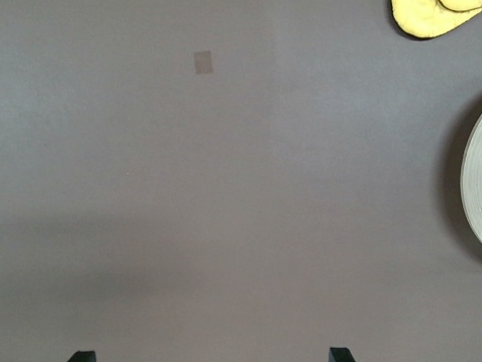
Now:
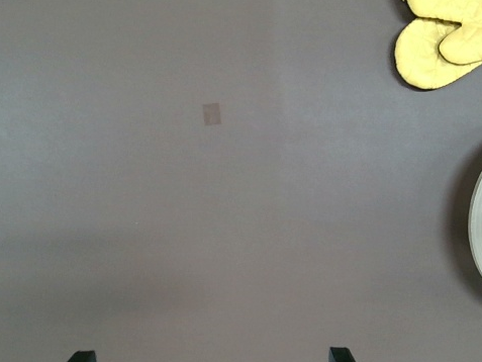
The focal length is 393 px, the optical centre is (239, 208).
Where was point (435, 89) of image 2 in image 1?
[432, 38]
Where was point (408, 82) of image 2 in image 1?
[405, 30]
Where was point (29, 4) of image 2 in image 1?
out of view
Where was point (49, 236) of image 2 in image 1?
[39, 186]
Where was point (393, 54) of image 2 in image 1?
[390, 0]
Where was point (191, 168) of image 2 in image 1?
[182, 118]
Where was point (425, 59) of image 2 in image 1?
[423, 5]
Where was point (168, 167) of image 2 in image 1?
[159, 117]
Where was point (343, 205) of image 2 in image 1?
[335, 158]
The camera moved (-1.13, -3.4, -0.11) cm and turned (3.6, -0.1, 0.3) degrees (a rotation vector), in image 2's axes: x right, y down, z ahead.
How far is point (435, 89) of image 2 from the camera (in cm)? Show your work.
Same point in image 1: (432, 38)
Lens distortion: small
Corrected for the turn = (432, 38) rotated by (-3.6, 0.1, -0.3) degrees = (427, 65)
Parallax in y = 65 - 89 = -24 px
Pixels from centre = 65 - 208 = -143 px
Depth = (focal length × move down - pixels from centre × move ahead) / parallax = (393 × (-3.4) - (-143) × (-0.11)) / (-24) = (-1336.2 - 15.73) / (-24) = -1351.93 / (-24) = 56.3 cm
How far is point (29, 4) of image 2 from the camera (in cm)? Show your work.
Same point in image 1: out of view, so can't triangulate
Depth by eye ≈ 53.3 cm
